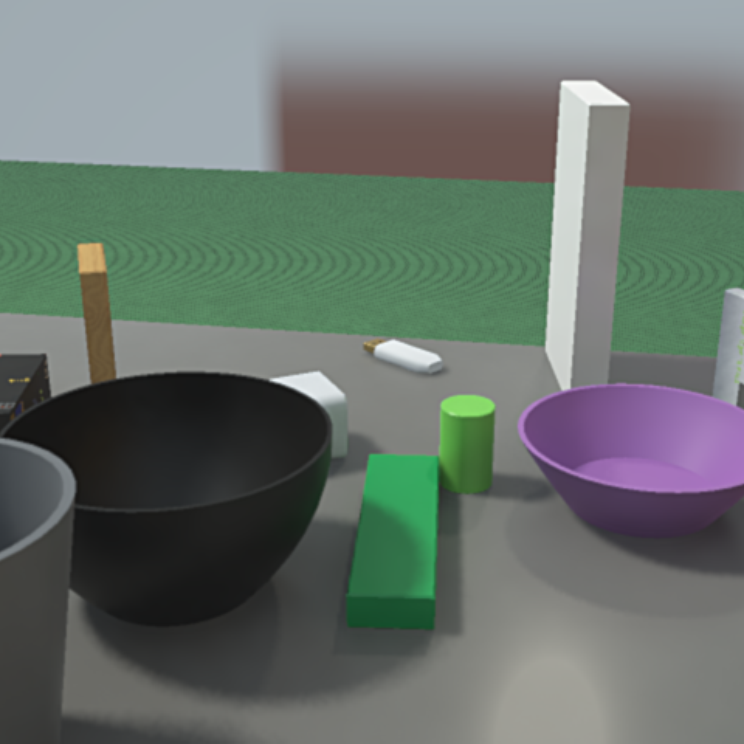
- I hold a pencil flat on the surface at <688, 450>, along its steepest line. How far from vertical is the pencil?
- approximately 36 deg
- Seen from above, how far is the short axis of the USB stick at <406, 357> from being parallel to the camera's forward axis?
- approximately 45 deg
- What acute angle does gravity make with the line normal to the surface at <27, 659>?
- approximately 82 deg
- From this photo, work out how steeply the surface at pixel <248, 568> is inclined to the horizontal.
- approximately 65 deg
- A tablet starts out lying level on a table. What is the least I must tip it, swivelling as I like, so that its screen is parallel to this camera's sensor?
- approximately 68 deg
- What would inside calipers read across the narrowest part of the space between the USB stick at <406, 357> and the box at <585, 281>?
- approximately 6.3 centimeters
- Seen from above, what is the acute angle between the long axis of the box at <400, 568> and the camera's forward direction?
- approximately 4 deg
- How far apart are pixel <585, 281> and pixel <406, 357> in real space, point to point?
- approximately 12.0 centimeters
